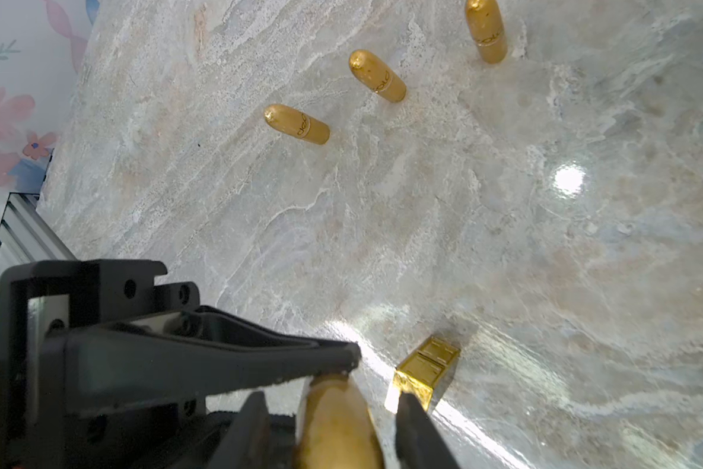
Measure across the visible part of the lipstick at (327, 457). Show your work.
True span ≈ 1.9 cm
Edge pixels: (294, 457), (384, 457)
Span in pixels = 384 − 294 = 90 px
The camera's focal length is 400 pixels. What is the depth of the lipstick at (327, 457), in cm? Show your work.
Distance = focal length × true span ÷ span in pixels = 400 × 1.9 ÷ 90 = 8.4 cm
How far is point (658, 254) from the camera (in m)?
0.230
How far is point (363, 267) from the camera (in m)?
0.317
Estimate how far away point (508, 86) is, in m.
0.276
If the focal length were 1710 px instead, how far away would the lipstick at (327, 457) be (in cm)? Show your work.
Distance = focal length × true span ÷ span in pixels = 1710 × 1.9 ÷ 90 = 36.1 cm
